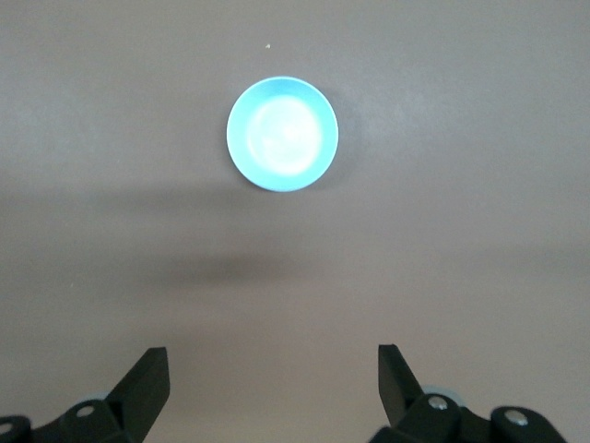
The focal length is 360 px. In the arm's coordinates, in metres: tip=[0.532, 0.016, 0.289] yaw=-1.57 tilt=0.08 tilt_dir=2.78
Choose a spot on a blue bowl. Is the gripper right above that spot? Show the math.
Blue bowl: pixel (282, 133)
Spot straight below the gripper: (292, 227)
Gap right in the picture: about -0.010 m
Gap up in the picture: about 0.115 m
Picture right, in the arm's axes = (cos(yaw), sin(yaw)) = (cos(-1.57), sin(-1.57)) = (0.001, -1.000)
Picture up, in the arm's axes = (-sin(yaw), cos(yaw)) = (1.000, 0.001)
Move = gap right * picture right + gap up * picture up = -0.010 * (0.001, -1.000) + 0.115 * (1.000, 0.001) = (0.115, 0.010) m
Goal = tip + move = (0.532, 0.016) + (0.115, 0.010) = (0.647, 0.026) m
Distance to move = sqrt(0.115^2 + 0.010^2) = 0.115 m
Lined up (within 0.02 m)? 0.115 >= 0.02, so no
